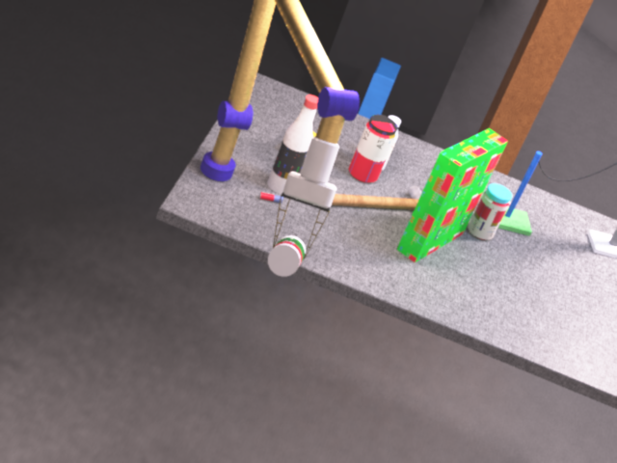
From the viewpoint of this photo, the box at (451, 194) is 2.76 m away.
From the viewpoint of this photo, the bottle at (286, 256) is 2.36 m away.
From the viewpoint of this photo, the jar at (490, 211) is 2.95 m away.
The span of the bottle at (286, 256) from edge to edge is 0.05 m.
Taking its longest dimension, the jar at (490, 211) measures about 0.13 m.
